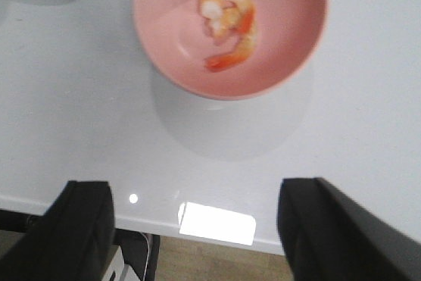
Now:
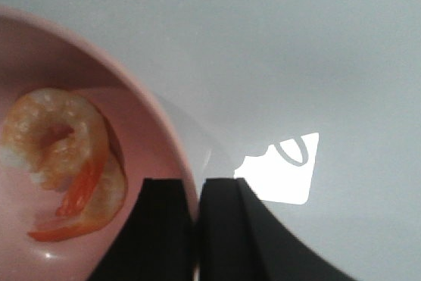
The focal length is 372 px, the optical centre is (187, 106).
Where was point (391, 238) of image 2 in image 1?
[388, 84]
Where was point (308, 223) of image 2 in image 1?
[347, 70]
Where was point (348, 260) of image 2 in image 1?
[366, 94]
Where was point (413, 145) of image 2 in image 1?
[398, 34]
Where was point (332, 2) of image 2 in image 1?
out of view
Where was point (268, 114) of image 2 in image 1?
[331, 8]
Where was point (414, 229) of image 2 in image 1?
[400, 80]
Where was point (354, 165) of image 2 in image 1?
[371, 40]
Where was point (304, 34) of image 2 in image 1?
out of view
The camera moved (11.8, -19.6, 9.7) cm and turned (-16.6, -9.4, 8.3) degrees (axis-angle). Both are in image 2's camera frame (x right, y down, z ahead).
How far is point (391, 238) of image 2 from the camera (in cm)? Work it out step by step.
In image 1: (388, 84)
Lens distortion: small
Without the rotation = (388, 84) rotated by (16.6, 9.4, -8.3) degrees = (481, -80)
Parallax in y = -80 − 238 = -318 px
Pixels from centre = -80 − 106 = -186 px
Depth = (focal length × move down − pixels from centre × move ahead) / parallax = (372 × (-19.6) − (-186) × 9.7) / (-318) = (-7291.2 − (-1804.2)) / (-318) = -5487 / (-318) = 17.3 cm
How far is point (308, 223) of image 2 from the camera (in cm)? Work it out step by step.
In image 1: (347, 70)
Lens distortion: small
Without the rotation = (347, 70) rotated by (16.6, 9.4, -8.3) degrees = (427, -88)
Parallax in y = -88 − 223 = -311 px
Pixels from centre = -88 − 106 = -194 px
Depth = (focal length × move down − pixels from centre × move ahead) / parallax = (372 × (-19.6) − (-194) × 9.7) / (-311) = (-7291.2 − (-1881.8)) / (-311) = -5409.4 / (-311) = 17.4 cm
